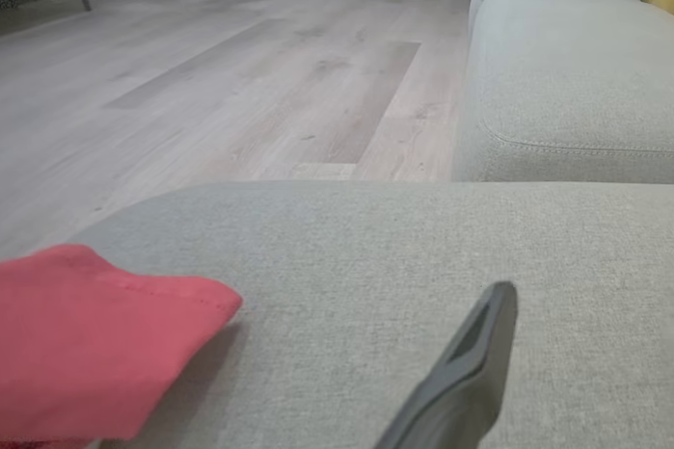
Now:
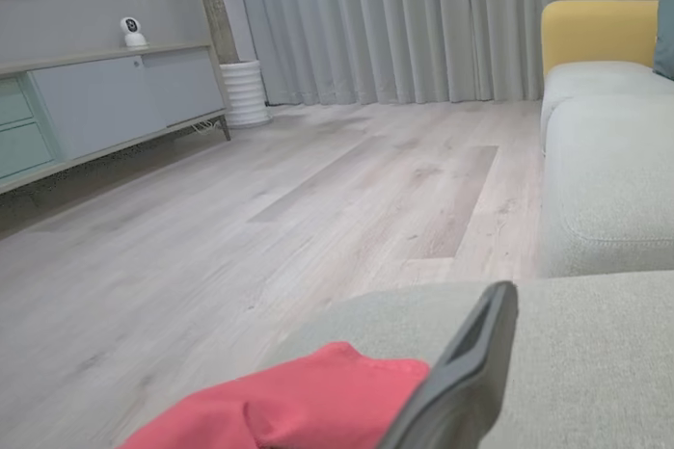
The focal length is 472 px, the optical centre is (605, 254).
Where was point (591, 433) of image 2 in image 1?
hidden
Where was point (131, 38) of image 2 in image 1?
out of view
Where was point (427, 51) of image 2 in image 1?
out of view
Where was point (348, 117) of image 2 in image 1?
out of view
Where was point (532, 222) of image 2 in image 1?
[454, 131]
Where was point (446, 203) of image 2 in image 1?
[353, 102]
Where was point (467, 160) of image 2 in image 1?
[382, 56]
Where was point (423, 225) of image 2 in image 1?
[323, 125]
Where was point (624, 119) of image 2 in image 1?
[564, 14]
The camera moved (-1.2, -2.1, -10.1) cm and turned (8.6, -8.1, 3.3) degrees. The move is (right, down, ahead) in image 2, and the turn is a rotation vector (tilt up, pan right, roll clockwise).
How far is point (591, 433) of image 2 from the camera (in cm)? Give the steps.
Same point in image 1: hidden, so can't triangulate
Estimated depth ~ 28.2 cm
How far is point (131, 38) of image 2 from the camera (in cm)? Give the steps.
Same point in image 1: out of view, so can't triangulate
Estimated depth ~ 216.9 cm
